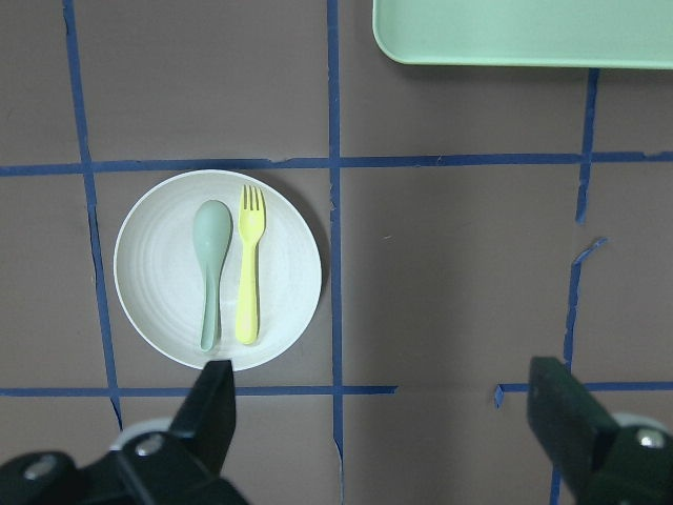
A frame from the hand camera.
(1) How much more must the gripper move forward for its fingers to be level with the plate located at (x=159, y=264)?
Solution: about 32.7 cm
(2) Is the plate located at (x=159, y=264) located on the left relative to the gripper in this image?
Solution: yes
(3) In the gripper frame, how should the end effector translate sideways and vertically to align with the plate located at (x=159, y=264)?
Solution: left by 20.5 cm and down by 4.4 cm
